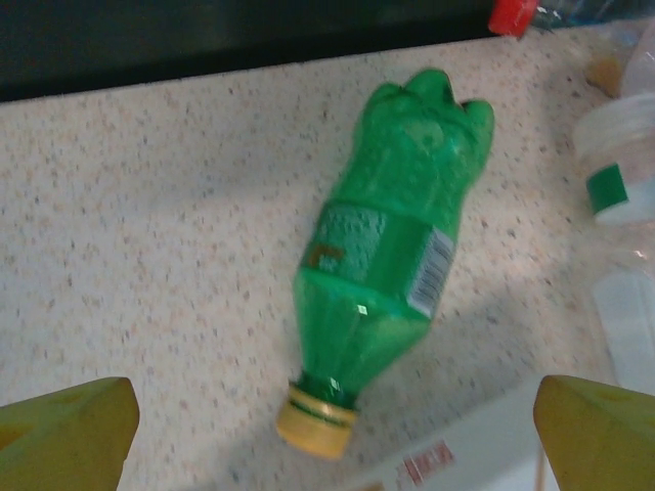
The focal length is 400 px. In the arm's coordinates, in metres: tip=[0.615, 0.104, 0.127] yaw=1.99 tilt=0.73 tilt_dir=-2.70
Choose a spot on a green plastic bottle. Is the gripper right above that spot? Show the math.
Green plastic bottle: at (376, 261)
Going straight down, the gripper lands at: (338, 383)
Error right in the picture ~ 0.015 m
Error up in the picture ~ 0.043 m
Picture right, in the arm's axes = (cos(yaw), sin(yaw)) = (cos(1.99), sin(1.99)) = (-0.407, 0.913)
Picture up, in the arm's axes = (-sin(yaw), cos(yaw)) = (-0.913, -0.407)
Move = error right * picture right + error up * picture up = 0.015 * (-0.407, 0.913) + 0.043 * (-0.913, -0.407) = (-0.045, -0.004) m
Target = tip + move = (0.615, 0.104) + (-0.045, -0.004) = (0.570, 0.100) m
Distance to move = sqrt((-0.045)**2 + (-0.004)**2) = 0.045 m
Lined up (within 0.02 m)? 0.045 >= 0.02, so no
